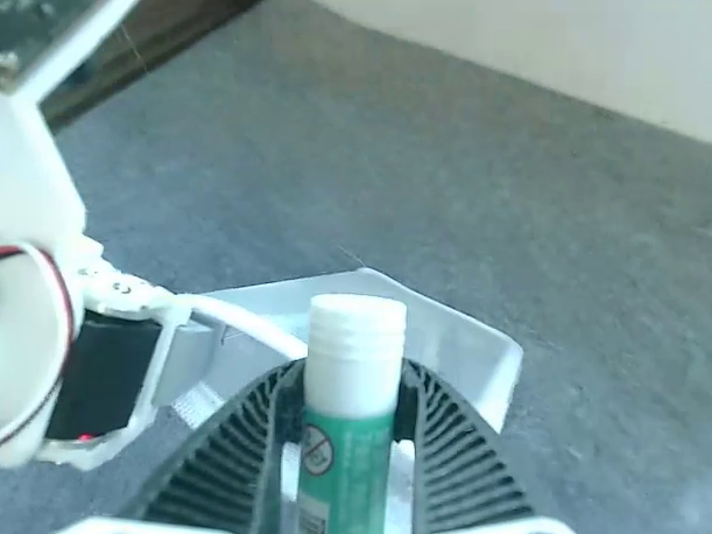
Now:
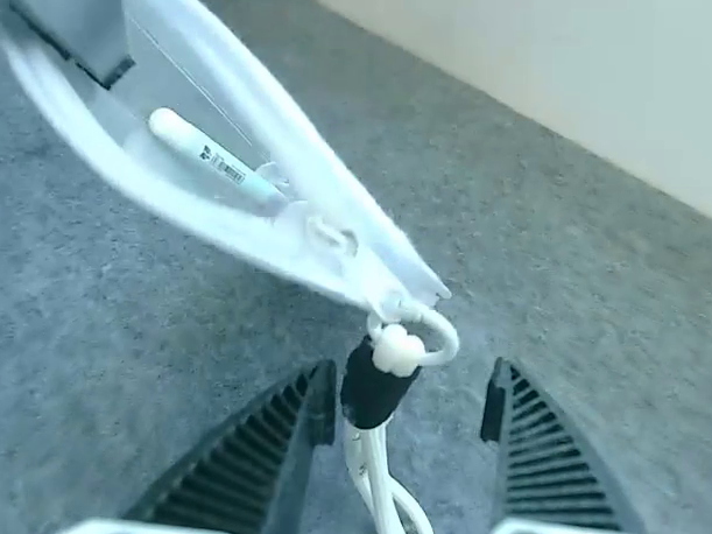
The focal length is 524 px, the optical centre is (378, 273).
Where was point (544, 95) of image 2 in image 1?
[593, 79]
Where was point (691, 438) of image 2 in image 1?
out of view
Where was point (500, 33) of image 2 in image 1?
[533, 30]
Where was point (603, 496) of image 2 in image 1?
on the gripper
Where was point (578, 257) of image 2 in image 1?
[655, 265]
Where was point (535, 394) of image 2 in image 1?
on the gripper
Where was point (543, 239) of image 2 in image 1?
[617, 254]
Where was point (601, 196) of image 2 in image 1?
[672, 181]
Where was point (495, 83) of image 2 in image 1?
[540, 76]
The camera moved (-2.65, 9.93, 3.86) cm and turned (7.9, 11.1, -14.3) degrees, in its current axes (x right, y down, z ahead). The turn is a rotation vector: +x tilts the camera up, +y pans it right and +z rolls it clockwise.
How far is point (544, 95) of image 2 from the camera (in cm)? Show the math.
Match in image 1: (593, 79)
Lens distortion: small
Without the rotation = (593, 79) rotated by (-7.9, -11.1, 14.3) degrees = (506, 207)
Shift in y = 207 − 95 = 112 px
Pixels from centre = 207 − 273 = -66 px
Depth = (focal length × move down − pixels from centre × move ahead) / shift = (524 × 9.93 − (-66) × 3.86) / 112 = (5203.32 − (-254.76)) / 112 = 5458.08 / 112 = 48.7 cm
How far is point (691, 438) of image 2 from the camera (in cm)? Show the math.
Match in image 1: out of view, so can't triangulate
Depth by eye ≈ 27.3 cm
